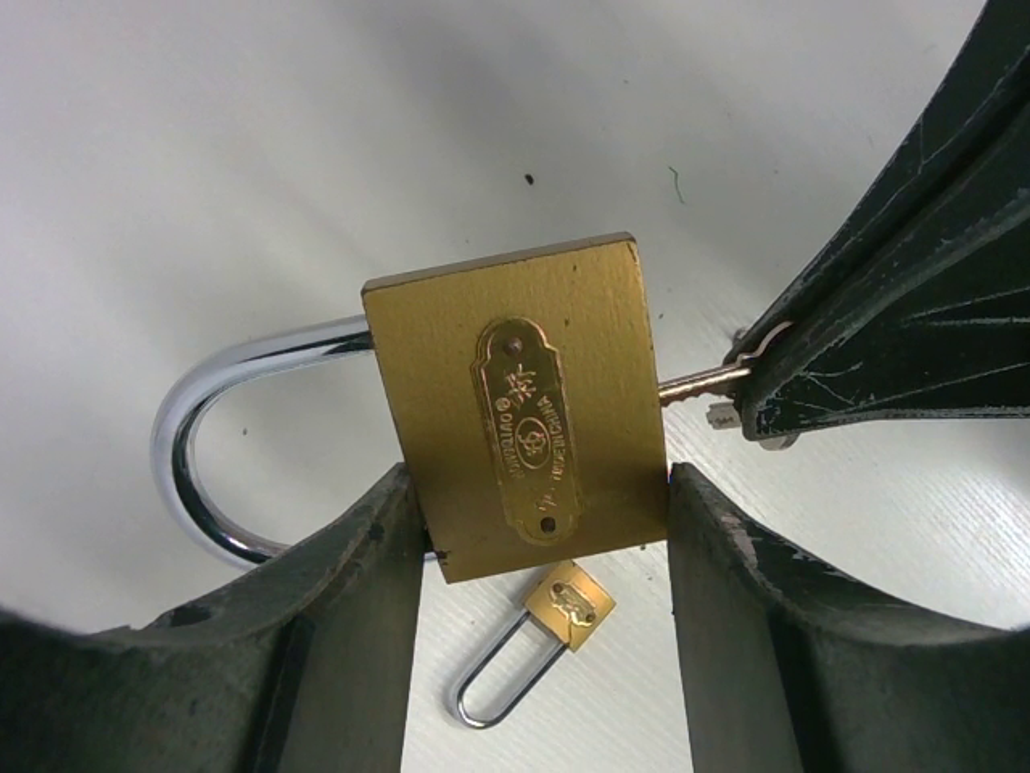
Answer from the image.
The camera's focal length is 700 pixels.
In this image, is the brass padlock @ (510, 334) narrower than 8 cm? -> Yes
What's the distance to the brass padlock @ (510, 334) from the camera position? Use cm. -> 12.6
